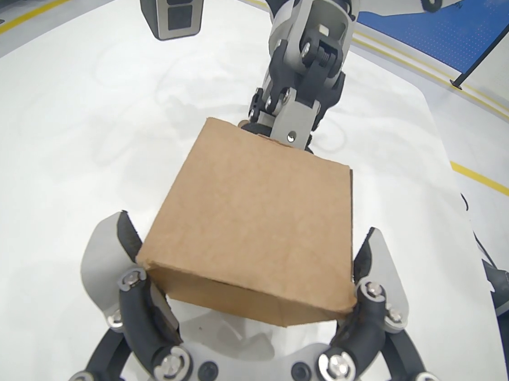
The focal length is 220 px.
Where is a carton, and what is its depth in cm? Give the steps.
Location: (256, 222)
Opposite edges: (165, 198), (352, 266)
Span in pixels = √((352 - 165)² + (266 - 198)²) = 199 px
Real span ≈ 8.3 cm
Depth = focal length × real span / span in pixels = 220 × 8.3 / 199 = 9.2 cm
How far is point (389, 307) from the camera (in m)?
0.079
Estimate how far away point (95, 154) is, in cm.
17.4
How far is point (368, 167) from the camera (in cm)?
26.7
